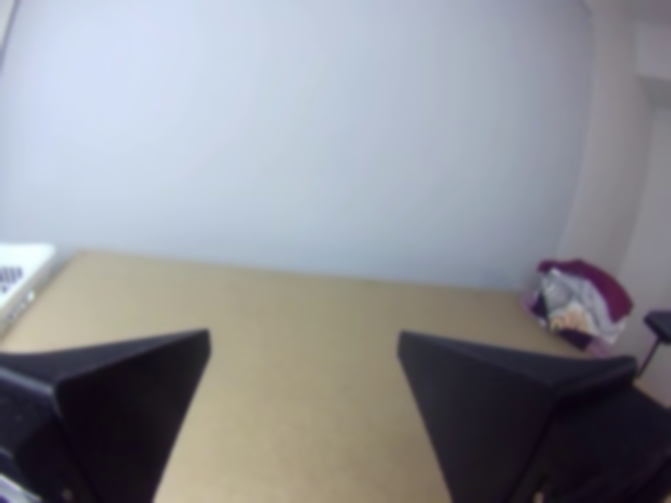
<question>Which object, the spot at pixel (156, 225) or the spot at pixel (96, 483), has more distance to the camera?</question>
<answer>spot at pixel (156, 225)</answer>
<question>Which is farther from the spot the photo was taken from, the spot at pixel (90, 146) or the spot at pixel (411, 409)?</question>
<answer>spot at pixel (90, 146)</answer>
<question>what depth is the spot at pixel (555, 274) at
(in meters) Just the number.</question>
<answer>0.694</answer>
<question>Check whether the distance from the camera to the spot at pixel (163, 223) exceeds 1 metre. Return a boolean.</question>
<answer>false</answer>
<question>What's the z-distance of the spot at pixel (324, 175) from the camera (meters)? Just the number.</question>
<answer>0.692</answer>
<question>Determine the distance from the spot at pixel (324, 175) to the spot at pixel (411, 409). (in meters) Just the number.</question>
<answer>0.511</answer>
